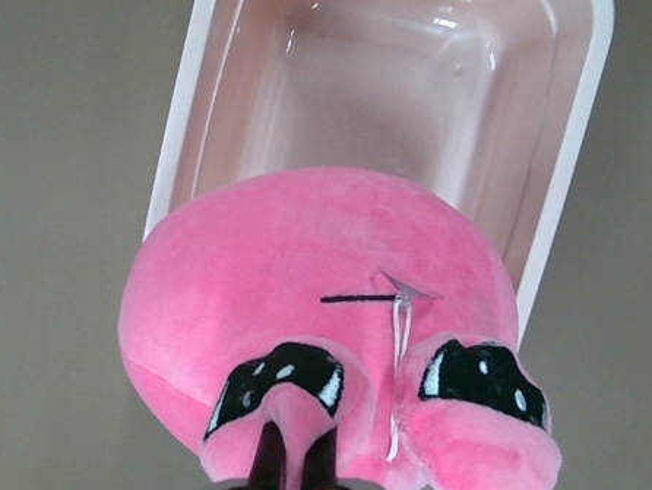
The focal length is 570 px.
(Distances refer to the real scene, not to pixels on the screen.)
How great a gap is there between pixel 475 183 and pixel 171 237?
11.85 inches

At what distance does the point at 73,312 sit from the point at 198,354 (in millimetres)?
340

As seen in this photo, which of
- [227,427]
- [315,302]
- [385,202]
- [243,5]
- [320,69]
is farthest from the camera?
[320,69]

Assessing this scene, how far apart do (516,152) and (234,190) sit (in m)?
0.243

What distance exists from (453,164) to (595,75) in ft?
0.504

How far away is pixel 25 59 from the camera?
0.465m

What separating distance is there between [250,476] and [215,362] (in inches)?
2.69

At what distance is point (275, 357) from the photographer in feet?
0.544

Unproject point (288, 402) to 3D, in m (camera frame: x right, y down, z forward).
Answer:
(-0.010, 0.042, 0.150)

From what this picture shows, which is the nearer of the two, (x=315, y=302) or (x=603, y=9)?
(x=315, y=302)

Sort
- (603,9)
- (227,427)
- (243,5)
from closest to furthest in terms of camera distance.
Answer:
(227,427)
(603,9)
(243,5)

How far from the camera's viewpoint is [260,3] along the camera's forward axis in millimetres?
409

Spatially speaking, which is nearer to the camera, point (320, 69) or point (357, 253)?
point (357, 253)

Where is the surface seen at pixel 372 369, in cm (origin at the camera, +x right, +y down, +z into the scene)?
(1.5, 4.0, 18.1)

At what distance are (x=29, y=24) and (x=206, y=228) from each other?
0.349 meters

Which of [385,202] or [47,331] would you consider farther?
[47,331]

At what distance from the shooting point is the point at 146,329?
0.212m

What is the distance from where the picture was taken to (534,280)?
1.114ft

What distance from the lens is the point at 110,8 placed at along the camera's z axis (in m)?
0.458

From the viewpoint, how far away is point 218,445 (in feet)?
0.502

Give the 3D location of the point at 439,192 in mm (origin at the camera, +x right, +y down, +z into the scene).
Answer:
(95, -44, 471)

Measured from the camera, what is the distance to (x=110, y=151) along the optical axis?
0.473m

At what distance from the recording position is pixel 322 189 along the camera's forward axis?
23.2 cm
